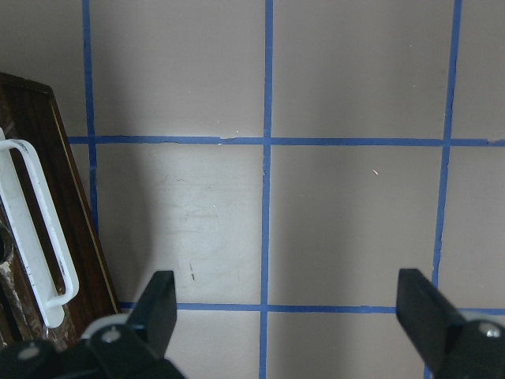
Given the gripper's current pointing direction, how far ahead of the fingertips is the handle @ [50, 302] in mm? 163 millimetres
How far must the arm move sideways so the gripper is aligned with the handle in mm? 210 millimetres to the left
